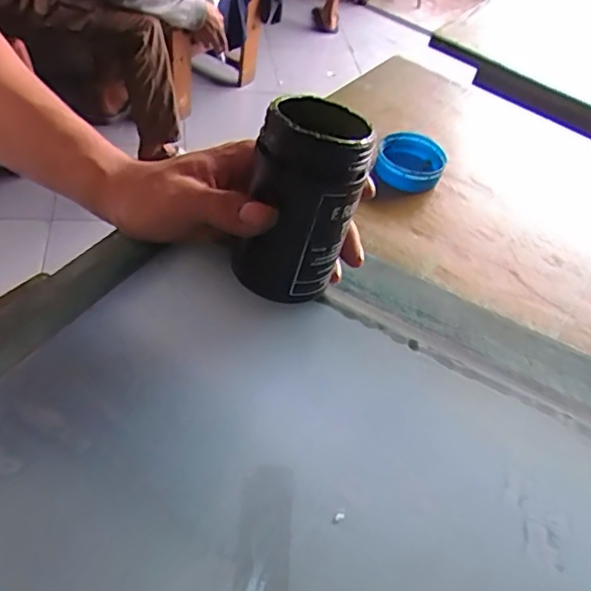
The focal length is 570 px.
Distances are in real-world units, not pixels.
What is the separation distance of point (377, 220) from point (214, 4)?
4.982 feet

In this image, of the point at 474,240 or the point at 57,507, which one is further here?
the point at 474,240

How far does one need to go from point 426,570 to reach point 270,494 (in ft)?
0.248

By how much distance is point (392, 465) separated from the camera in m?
0.279

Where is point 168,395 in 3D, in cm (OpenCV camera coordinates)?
(-6.8, 5.4, 30.5)

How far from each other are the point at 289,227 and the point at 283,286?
0.036 meters

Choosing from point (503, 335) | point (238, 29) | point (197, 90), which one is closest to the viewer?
point (503, 335)

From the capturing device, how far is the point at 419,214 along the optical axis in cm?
48.1

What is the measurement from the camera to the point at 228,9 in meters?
1.856

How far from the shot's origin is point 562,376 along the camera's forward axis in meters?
0.325

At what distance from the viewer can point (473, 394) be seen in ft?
1.012

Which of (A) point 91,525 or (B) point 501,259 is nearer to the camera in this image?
(A) point 91,525

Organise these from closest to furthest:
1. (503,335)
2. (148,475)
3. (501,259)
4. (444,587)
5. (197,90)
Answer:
1. (444,587)
2. (148,475)
3. (503,335)
4. (501,259)
5. (197,90)

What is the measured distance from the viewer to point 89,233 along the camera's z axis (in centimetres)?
166.2

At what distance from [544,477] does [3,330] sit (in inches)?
11.64

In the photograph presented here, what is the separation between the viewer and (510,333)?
13.47 inches

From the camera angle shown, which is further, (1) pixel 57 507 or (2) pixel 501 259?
(2) pixel 501 259

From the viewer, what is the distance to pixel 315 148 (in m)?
0.263

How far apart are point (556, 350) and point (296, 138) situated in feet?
0.656

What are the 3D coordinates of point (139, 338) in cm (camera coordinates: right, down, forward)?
(-9.1, 2.5, 33.0)

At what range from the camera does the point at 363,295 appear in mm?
355

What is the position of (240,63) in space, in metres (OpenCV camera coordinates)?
(-0.216, -0.916, 2.240)

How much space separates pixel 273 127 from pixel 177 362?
142mm
